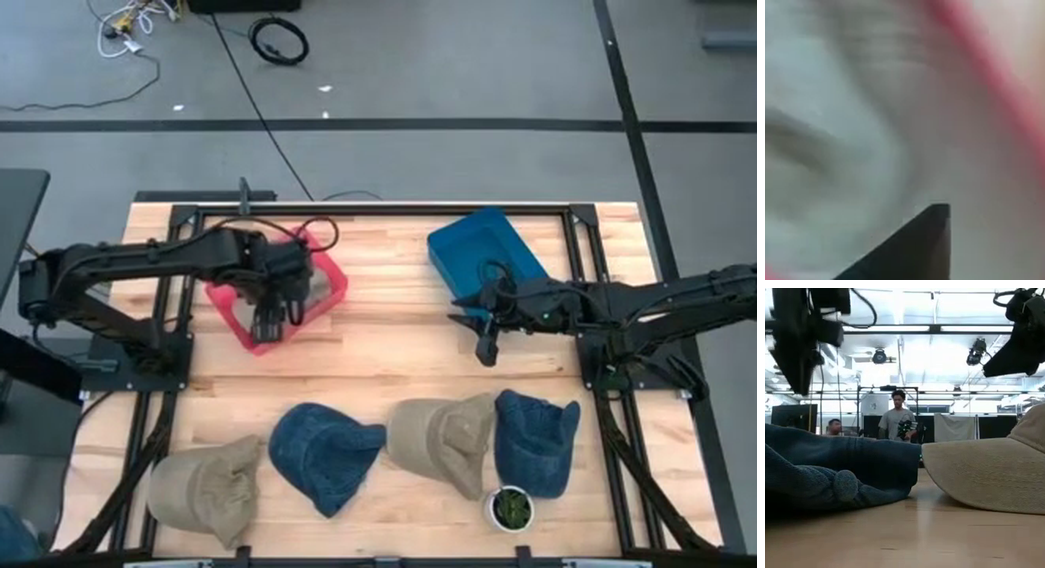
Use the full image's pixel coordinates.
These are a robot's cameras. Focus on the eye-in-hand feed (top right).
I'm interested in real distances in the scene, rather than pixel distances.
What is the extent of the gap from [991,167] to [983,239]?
0.114 feet

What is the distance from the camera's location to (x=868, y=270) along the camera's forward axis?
2.98 inches

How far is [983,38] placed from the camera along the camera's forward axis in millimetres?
234

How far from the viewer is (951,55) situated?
0.231 m

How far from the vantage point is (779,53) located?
0.228 metres

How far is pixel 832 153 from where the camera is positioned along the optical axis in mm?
230

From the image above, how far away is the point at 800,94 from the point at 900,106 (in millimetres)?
45

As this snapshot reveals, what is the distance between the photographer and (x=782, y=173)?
22.6 cm

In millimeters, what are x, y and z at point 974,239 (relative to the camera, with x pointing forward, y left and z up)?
(230, -33, -47)

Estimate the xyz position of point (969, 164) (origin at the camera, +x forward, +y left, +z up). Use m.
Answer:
(0.230, -0.031, -0.011)

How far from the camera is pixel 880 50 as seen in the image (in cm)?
22.6

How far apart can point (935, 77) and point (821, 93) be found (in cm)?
5.1

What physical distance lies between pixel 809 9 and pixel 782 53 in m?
0.023

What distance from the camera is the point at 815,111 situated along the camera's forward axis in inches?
9.02

